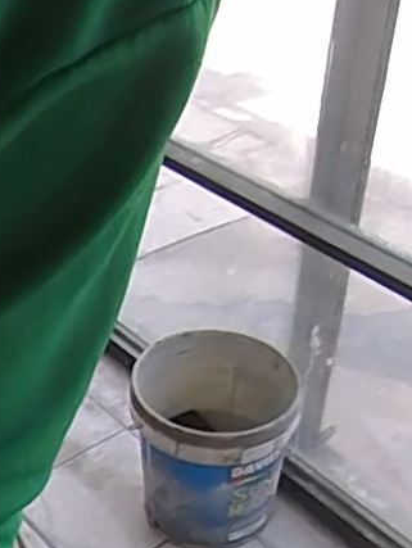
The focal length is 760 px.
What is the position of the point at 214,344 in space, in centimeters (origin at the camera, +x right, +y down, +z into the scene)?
(2.0, 14.7, 156.8)

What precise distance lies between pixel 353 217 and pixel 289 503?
61.9 cm

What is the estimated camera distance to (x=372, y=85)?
1.267 meters

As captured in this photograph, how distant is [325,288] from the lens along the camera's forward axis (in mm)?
1407

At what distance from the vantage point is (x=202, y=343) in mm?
1591

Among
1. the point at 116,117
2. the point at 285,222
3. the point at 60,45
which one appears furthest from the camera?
the point at 285,222

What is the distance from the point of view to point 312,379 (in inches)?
59.39

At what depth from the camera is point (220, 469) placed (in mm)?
1315

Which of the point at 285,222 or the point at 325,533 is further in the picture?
the point at 325,533

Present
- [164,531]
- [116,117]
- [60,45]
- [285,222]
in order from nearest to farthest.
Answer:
1. [60,45]
2. [116,117]
3. [285,222]
4. [164,531]

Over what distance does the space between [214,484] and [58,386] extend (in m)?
1.082

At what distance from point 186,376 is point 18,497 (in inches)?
52.34

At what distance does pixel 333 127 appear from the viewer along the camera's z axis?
1.306 metres

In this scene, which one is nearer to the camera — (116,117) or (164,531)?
(116,117)

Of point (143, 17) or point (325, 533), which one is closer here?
point (143, 17)

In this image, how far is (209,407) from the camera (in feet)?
5.429

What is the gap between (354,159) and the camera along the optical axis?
130.1 cm

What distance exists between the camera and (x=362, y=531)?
145.5cm

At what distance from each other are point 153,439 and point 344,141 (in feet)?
2.010

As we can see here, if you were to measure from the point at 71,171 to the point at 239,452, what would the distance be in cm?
110.6

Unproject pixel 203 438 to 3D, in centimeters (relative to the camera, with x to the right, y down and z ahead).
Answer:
(-0.4, 26.9, 123.0)

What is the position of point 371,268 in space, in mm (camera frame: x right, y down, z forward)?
(268, -8, 1209)

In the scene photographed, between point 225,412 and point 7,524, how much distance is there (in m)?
1.337
